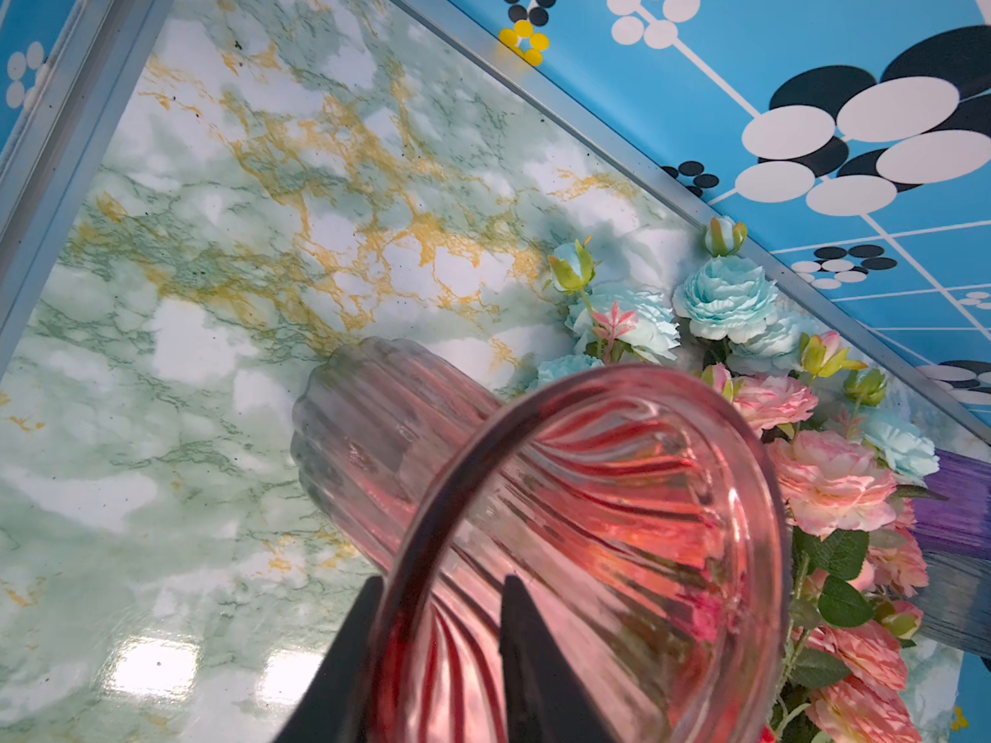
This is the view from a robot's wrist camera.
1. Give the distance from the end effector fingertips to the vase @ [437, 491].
1.5 inches
